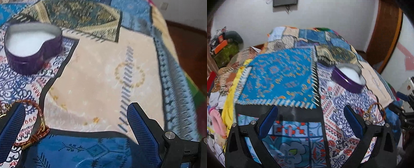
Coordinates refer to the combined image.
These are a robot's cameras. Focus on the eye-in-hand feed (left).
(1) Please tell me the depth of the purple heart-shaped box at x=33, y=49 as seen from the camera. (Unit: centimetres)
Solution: roughly 19.1 cm
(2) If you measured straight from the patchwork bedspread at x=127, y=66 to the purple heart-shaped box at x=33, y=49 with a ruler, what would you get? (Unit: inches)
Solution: roughly 6.2 in
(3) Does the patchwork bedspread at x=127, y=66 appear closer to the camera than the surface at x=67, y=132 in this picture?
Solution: no
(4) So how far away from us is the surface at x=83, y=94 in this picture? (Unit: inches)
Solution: roughly 7.6 in
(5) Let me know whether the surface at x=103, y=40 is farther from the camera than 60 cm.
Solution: no
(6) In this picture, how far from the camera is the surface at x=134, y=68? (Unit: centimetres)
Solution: roughly 25.7 cm
